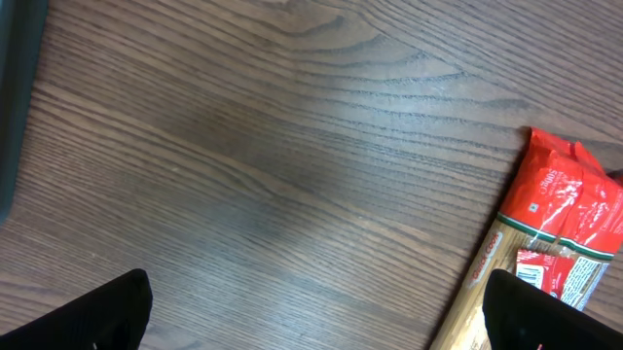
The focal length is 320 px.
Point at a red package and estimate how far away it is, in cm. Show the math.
Position in the image: (543, 270)
Opposite edges: (516, 260), (565, 279)
Size in the image = sqrt((565 - 516)^2 + (279 - 260)^2) = 53 px
Actual size ≈ 3.7 cm
Distance from the camera = focal length * actual size / size in the image = 320 * 3.7 / 53 = 22.3 cm
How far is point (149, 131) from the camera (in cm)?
23.2
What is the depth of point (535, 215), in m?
0.214
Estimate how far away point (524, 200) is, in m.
0.218
